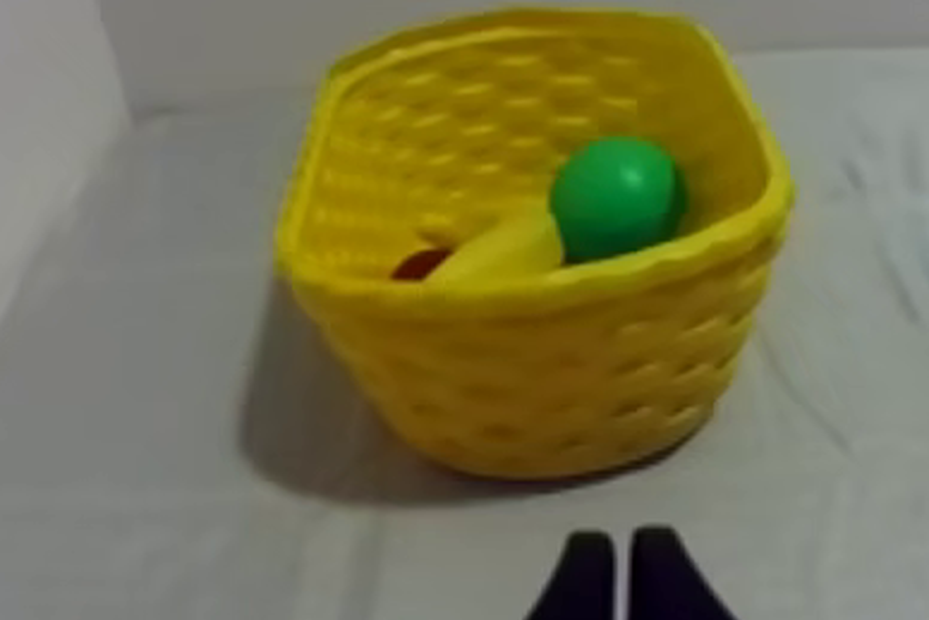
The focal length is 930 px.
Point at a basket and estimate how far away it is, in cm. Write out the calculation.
Pixel: (535, 360)
Opposite edges: (276, 244), (781, 244)
Apparent span = 781 - 276 = 505 px
Actual span ≈ 17.4 cm
Depth = focal length · actual span / apparent span = 930 · 17.4 / 505 = 32.0 cm
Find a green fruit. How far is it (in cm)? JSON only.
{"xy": [616, 195], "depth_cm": 40.8}
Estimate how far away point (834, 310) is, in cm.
42.0
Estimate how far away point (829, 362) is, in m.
0.394
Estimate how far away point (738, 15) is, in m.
0.627
